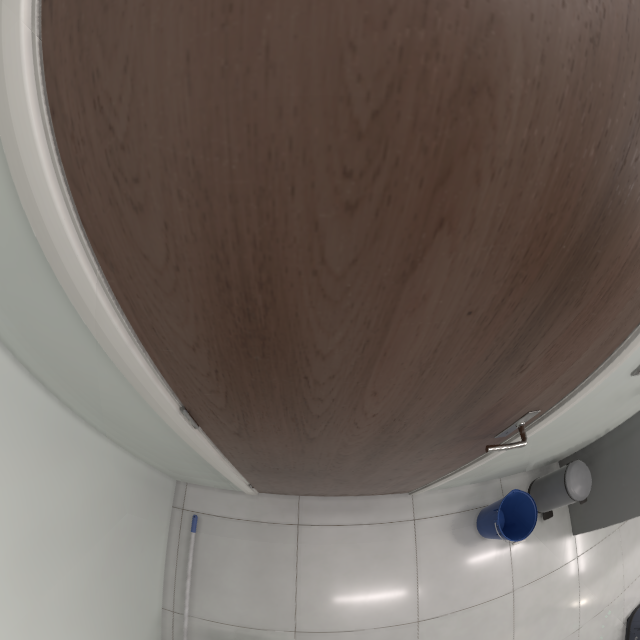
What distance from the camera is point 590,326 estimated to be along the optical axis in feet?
0.916

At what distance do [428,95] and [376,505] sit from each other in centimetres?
158.1

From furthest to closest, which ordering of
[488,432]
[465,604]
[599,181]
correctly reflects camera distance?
[465,604], [488,432], [599,181]

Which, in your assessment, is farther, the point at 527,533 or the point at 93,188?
the point at 527,533

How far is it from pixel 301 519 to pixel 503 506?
45.15 inches

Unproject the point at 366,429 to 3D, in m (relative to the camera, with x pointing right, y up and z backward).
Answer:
(0.086, -0.202, -0.497)

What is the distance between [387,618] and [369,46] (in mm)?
1770

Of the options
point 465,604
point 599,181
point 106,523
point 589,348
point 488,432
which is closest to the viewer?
point 599,181

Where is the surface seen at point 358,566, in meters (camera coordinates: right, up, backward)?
(0.187, -1.198, -1.018)

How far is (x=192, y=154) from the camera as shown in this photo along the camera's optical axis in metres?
0.156

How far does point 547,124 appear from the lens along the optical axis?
0.121 meters

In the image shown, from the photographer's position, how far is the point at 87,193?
0.164 metres

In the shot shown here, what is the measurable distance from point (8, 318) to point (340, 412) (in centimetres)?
60.8

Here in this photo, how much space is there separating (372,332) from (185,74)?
27.4cm

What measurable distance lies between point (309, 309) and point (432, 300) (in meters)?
0.116

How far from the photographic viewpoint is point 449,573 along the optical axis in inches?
37.70

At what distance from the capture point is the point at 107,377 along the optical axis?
1.272ft

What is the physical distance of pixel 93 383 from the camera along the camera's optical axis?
0.413 metres

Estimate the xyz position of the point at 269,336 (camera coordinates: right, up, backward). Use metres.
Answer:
(-0.053, -0.017, -0.296)

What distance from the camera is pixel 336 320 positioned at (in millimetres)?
276

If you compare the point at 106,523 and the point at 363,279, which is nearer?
the point at 363,279

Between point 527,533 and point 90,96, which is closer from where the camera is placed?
point 90,96

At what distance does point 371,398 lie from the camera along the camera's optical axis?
1.312 feet
